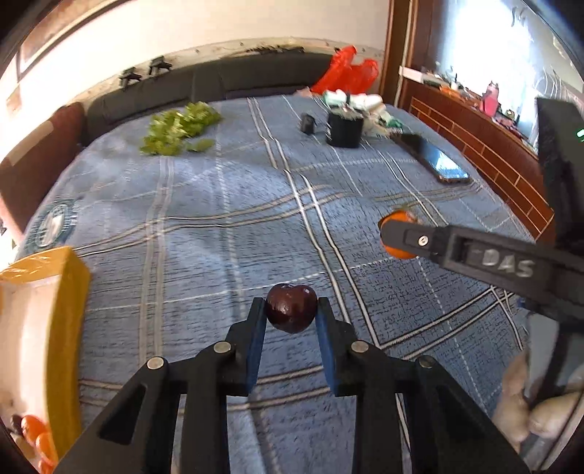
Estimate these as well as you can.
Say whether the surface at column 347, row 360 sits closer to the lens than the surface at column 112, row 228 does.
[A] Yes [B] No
[A] Yes
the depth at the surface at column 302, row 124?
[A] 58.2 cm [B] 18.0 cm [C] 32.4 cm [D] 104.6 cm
[C] 32.4 cm
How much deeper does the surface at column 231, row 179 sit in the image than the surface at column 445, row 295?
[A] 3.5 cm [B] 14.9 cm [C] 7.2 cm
[C] 7.2 cm
